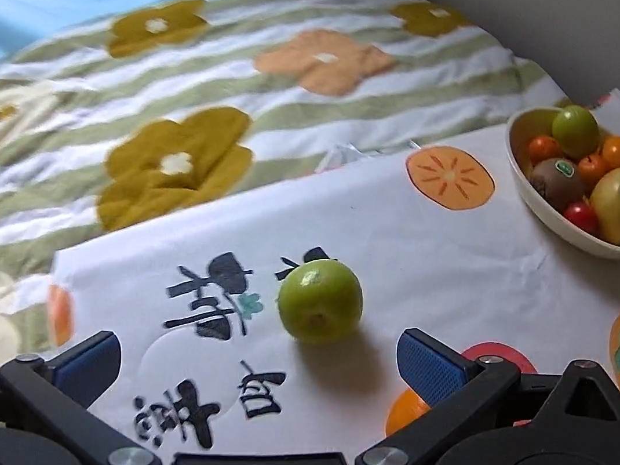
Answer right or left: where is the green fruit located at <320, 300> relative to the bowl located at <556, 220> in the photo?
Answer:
left
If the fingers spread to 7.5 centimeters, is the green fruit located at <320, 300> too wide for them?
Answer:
No
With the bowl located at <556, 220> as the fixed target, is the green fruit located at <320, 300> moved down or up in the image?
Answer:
up
